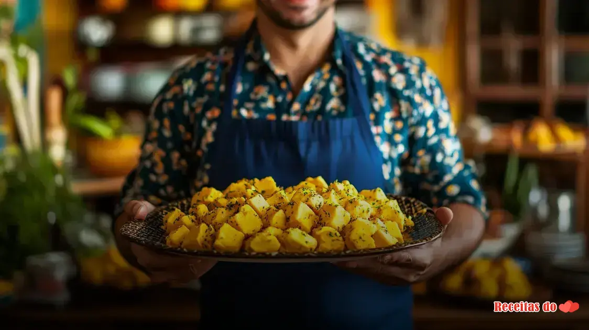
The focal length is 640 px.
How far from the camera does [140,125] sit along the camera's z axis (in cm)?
399

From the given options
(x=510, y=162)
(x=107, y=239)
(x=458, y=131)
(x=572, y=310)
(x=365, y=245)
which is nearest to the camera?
(x=365, y=245)

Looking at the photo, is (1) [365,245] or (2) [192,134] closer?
(1) [365,245]

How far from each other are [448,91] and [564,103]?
99cm

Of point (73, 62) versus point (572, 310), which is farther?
point (73, 62)

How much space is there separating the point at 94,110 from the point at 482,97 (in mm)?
3506

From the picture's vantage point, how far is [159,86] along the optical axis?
216 inches

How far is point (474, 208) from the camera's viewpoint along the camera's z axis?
4.50 feet

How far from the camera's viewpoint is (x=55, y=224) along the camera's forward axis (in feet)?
7.28

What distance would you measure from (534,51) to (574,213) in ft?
11.9

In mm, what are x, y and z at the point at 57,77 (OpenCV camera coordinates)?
(-1137, -421, 3049)

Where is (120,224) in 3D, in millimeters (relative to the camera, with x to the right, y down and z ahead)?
(-380, 131, 1386)

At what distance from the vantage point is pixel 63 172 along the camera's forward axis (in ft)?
7.91

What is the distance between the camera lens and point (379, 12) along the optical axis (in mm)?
5801

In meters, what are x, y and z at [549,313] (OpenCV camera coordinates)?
(0.72, 0.42, 1.78)

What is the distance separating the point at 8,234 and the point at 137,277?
49cm

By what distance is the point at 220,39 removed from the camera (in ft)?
17.7

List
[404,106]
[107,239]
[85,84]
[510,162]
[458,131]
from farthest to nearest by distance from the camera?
[85,84], [458,131], [510,162], [107,239], [404,106]

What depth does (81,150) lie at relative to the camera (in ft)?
19.8

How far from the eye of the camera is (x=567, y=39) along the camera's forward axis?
214 inches

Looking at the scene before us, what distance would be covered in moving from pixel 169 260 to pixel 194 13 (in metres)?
4.61

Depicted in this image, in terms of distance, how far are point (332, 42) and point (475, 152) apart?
2592 millimetres

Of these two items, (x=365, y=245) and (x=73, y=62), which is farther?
(x=73, y=62)
